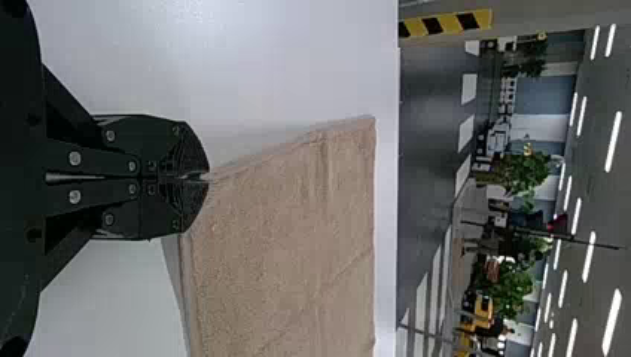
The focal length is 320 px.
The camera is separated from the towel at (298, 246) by 33.9 cm.
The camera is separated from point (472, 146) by 781.1 cm.
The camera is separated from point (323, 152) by 36.2 cm.
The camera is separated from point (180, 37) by 21.6 cm.
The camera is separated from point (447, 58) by 465.7 cm.
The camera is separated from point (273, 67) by 29.0 cm.
